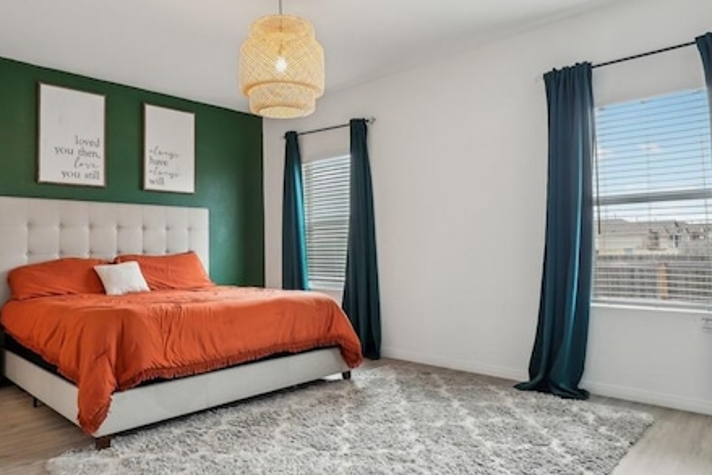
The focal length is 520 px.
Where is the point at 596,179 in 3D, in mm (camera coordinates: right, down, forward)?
(1564, -378, 3675)

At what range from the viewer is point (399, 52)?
422 centimetres

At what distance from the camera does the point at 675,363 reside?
3322 mm

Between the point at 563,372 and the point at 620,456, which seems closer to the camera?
the point at 620,456

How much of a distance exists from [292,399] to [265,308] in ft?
2.01

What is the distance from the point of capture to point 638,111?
354 centimetres

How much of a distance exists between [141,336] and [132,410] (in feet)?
1.27

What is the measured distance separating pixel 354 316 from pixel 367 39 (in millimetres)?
2331

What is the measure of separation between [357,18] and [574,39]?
147cm

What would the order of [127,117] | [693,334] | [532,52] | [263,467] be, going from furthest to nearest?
[127,117], [532,52], [693,334], [263,467]

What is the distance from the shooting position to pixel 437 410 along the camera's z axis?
3141 mm

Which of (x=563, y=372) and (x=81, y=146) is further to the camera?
(x=81, y=146)

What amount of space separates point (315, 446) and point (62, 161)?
10.7 ft

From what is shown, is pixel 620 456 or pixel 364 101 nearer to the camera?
pixel 620 456

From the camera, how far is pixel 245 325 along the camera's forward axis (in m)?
3.14

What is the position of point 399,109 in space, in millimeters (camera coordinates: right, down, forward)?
(359, -1101, 4647)

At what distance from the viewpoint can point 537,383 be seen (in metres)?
3.63

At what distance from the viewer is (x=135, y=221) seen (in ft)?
14.9

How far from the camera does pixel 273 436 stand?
264 cm

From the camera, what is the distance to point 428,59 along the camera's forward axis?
441cm

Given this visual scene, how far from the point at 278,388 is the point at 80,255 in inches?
83.9

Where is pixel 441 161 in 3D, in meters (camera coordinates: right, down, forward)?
(0.68, -0.61, 4.37)

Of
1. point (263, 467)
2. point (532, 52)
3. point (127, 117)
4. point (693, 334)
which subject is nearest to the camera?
point (263, 467)
